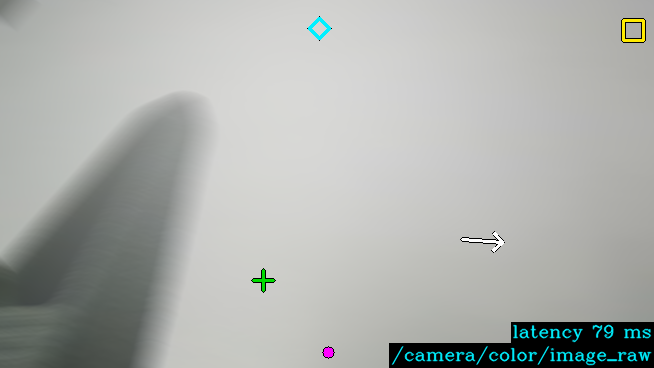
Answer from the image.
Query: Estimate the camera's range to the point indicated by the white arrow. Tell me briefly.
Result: About 25.8 centimetres from the camera.
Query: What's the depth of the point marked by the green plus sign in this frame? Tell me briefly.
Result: 26.4 centimetres from the camera.
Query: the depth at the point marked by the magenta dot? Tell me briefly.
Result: Estimated at 23.7 centimetres.
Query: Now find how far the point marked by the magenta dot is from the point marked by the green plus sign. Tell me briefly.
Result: Looks like 4.4 centimetres.
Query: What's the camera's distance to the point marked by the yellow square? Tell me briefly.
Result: Roughly 34.8 centimetres.
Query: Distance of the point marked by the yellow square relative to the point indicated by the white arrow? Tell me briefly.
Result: Estimated: 18.3 centimetres.
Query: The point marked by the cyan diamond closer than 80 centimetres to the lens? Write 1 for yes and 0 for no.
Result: 1
